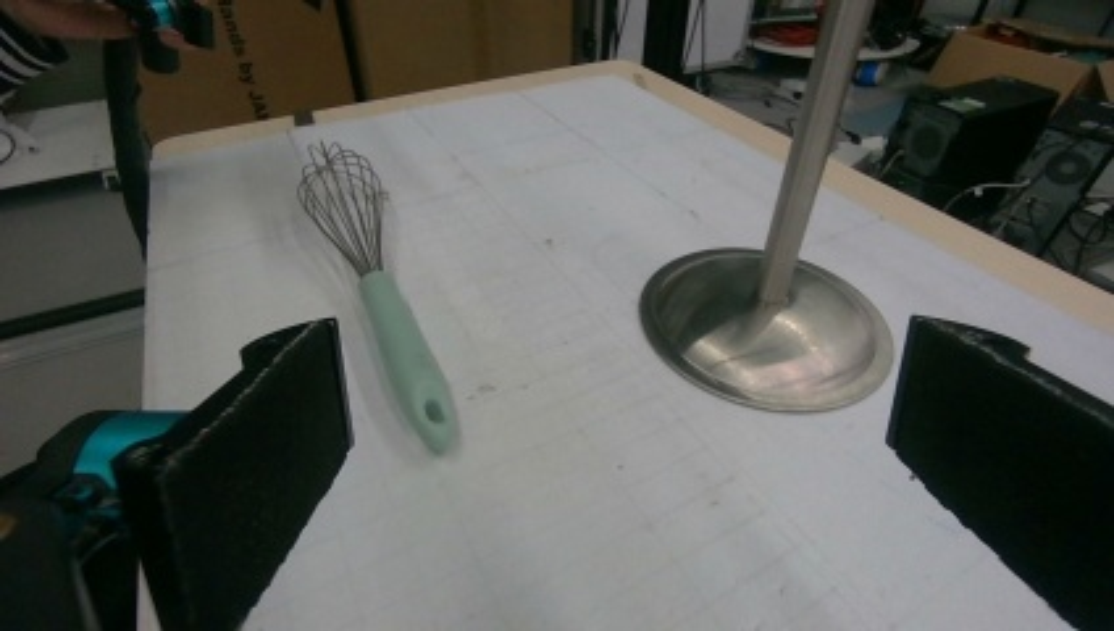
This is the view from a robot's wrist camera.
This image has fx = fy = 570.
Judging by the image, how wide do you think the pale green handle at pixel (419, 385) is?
about 2.3 cm
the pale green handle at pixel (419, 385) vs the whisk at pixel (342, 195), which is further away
the whisk
